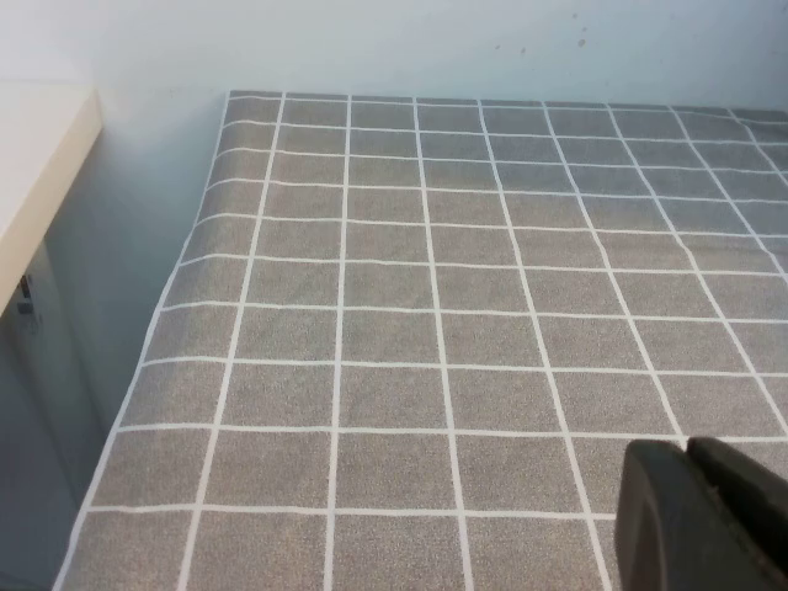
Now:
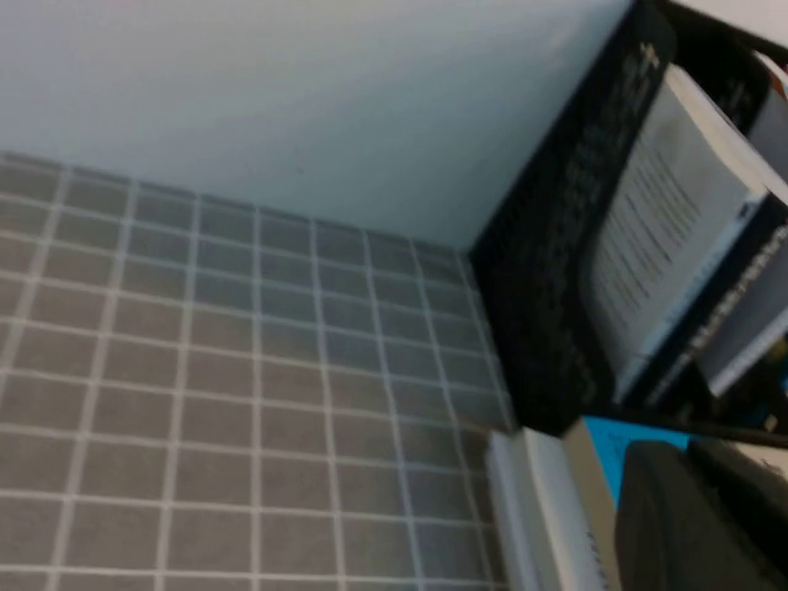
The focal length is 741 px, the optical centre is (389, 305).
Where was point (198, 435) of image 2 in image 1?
[551, 300]
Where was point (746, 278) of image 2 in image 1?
out of view
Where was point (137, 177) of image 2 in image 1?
[421, 101]
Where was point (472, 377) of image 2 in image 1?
out of view
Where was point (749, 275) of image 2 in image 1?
out of view
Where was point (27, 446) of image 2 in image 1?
[380, 318]
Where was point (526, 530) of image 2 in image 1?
out of view
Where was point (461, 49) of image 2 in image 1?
out of view
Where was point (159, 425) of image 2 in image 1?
[505, 294]
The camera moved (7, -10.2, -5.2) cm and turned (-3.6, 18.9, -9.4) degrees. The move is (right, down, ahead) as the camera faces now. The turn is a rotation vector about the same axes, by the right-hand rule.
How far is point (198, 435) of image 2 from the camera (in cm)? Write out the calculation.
In image 1: (551, 300)
Lens distortion: small
Without the rotation = (551, 300) rotated by (3.6, -18.9, 9.4) degrees = (307, 260)
Parallax in y = 260 − 435 = -175 px
Pixels from centre = 260 − 305 = -45 px
Depth = (focal length × move down − pixels from centre × move ahead) ÷ parallax = (741 × (-10.2) − (-45) × (-5.2)) ÷ (-175) = (-7558.2 − 234) ÷ (-175) = -7792.2 ÷ (-175) = 44.5 cm
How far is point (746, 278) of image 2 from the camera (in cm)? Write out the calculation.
In image 1: out of view, so can't triangulate
Estimated depth ≈ 43.5 cm
